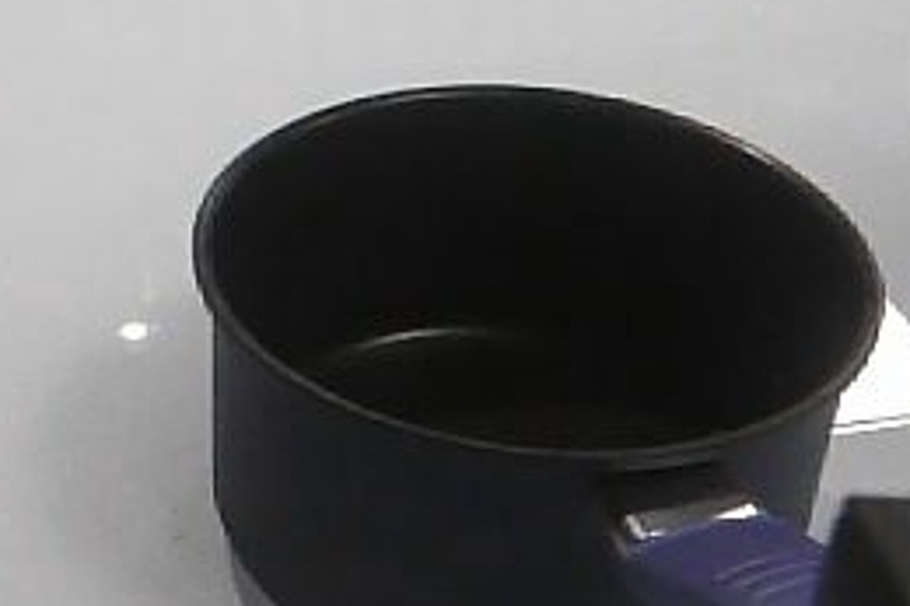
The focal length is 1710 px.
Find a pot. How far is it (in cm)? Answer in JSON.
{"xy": [544, 338], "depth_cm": 51.9}
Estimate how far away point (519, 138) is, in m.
0.49
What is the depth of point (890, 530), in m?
0.10
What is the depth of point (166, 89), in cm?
68.2
